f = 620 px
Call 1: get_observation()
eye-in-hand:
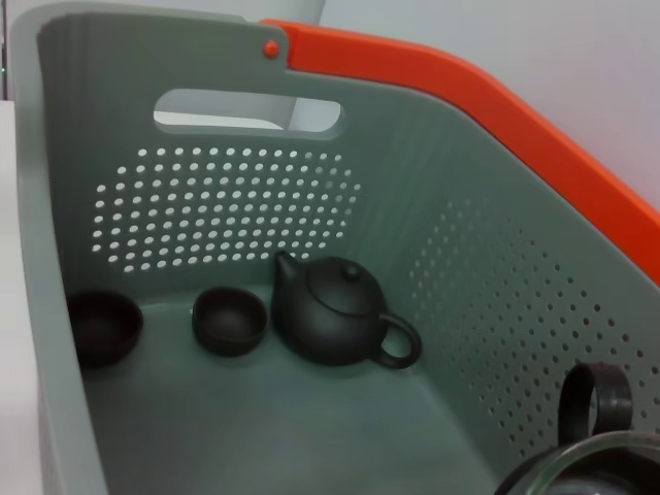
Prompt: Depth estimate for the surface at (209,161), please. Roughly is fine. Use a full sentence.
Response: The depth of the surface at (209,161) is 35 cm.

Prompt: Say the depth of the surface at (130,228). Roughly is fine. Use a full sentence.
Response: The distance from the camera to the surface at (130,228) is 36 cm.

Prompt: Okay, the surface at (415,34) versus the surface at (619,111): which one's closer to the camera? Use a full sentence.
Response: The surface at (415,34) and the surface at (619,111) differ in depth, and the closer of them is the surface at (619,111).

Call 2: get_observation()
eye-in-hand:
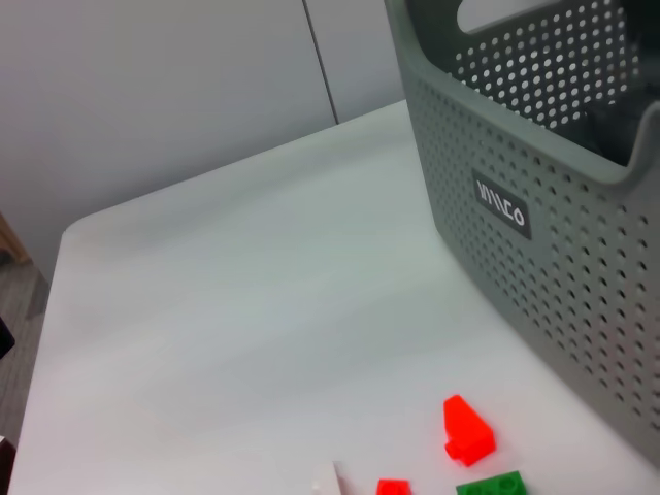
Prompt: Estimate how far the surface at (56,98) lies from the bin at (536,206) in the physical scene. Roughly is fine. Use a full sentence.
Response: Between the bin at (536,206) and the surface at (56,98), the distance is 55 cm.

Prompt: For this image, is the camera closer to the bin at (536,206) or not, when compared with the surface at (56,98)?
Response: yes

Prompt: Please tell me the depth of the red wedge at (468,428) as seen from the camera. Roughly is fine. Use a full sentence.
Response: Relative to the camera, the red wedge at (468,428) sits at a depth of 32 cm.

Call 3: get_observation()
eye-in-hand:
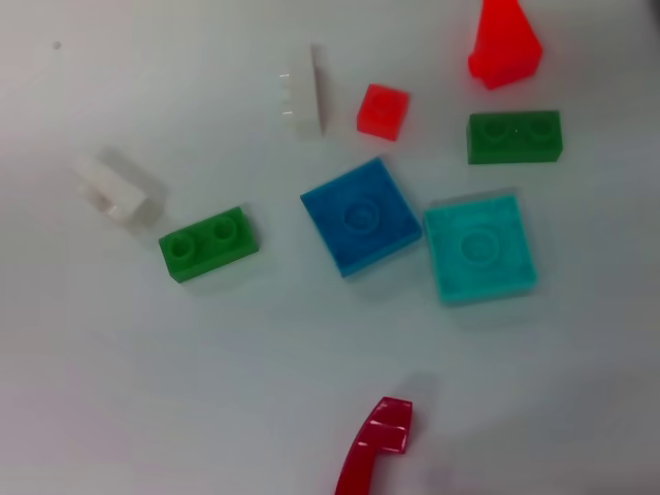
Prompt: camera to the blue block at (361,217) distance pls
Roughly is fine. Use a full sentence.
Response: The blue block at (361,217) appears at a camera distance of 22 cm.

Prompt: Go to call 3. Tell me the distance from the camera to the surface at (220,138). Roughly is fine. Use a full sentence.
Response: The surface at (220,138) sits 24 cm from the camera.

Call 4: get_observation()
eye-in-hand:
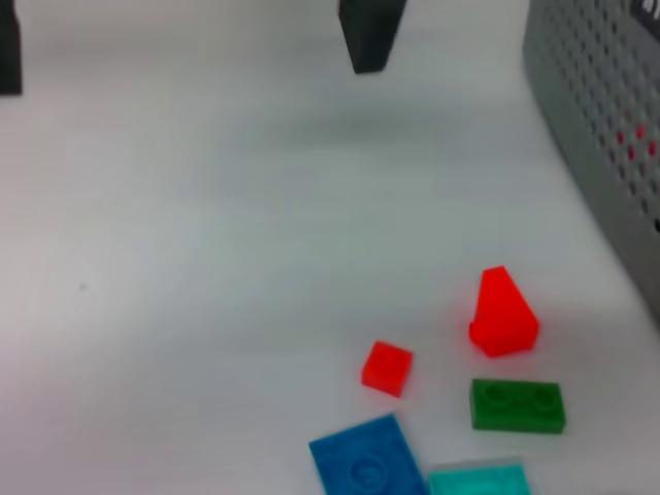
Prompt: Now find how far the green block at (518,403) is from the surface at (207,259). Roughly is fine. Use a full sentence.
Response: The green block at (518,403) lies at a distance from the surface at (207,259) of about 15 cm.

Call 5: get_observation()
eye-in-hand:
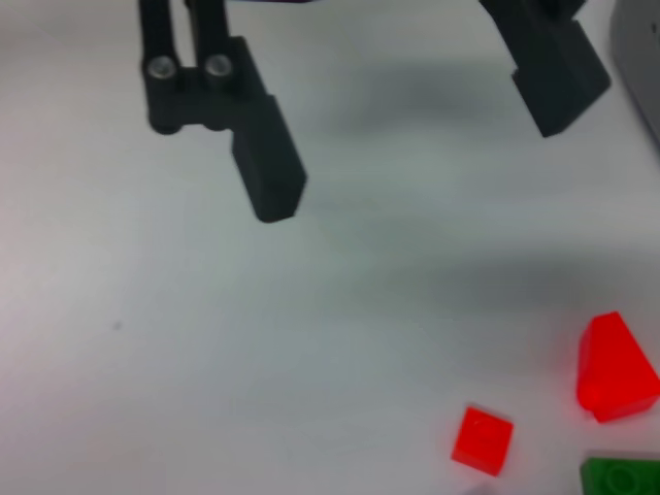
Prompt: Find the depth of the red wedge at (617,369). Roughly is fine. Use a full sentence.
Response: The red wedge at (617,369) lies at roughly 20 cm from the camera.

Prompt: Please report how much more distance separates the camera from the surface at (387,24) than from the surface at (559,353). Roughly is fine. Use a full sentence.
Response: The range offset of the surface at (387,24) beyond the surface at (559,353) is 12 cm.

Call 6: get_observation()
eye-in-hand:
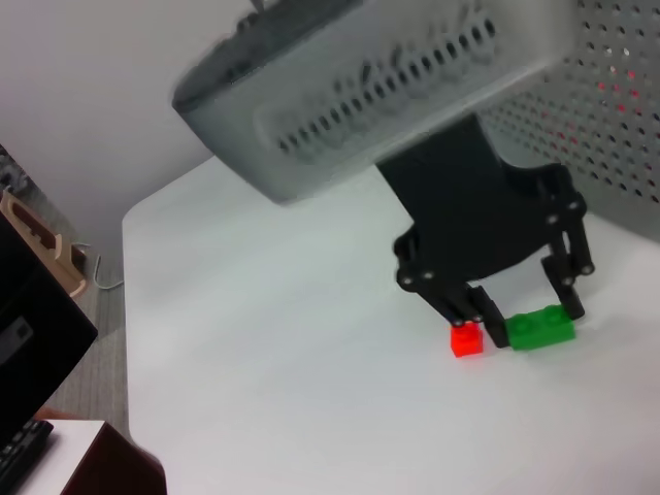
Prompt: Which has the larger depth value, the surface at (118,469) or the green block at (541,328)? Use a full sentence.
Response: Out of the surface at (118,469) and the green block at (541,328), the one further from the camera is the surface at (118,469).

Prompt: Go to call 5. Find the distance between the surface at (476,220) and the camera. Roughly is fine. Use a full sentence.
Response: The distance from the camera to the surface at (476,220) is 26 cm.

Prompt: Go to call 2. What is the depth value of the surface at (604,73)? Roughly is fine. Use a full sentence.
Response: From the lens, the surface at (604,73) is about 50 cm away.

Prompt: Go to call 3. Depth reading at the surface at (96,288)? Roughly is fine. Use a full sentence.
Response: The surface at (96,288) appears at a camera distance of 23 cm.

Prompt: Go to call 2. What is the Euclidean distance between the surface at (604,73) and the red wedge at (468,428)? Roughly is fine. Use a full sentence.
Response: distance from the surface at (604,73) to the red wedge at (468,428) is roughly 32 cm

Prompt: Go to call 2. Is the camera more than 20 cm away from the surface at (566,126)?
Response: yes

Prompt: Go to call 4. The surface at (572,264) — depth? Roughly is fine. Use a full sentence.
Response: The image puts the surface at (572,264) at a depth of 27 cm.

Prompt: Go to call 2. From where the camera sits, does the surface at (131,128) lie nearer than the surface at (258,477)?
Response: no

